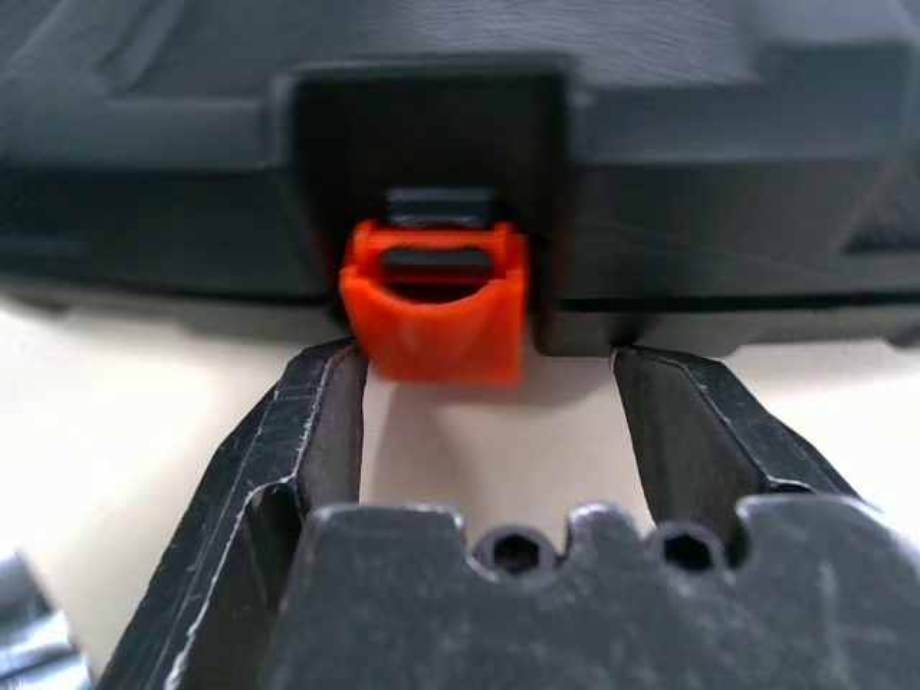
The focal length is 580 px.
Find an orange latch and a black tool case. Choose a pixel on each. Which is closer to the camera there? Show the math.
Orange latch: at (433, 295), depth ≈ 8.4 cm
Black tool case: at (700, 161), depth ≈ 6.1 cm
Comparison: 6.1 < 8.4
Closer to the camera: black tool case
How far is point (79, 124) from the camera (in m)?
0.071
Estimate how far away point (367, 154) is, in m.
0.075
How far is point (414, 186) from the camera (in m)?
0.079
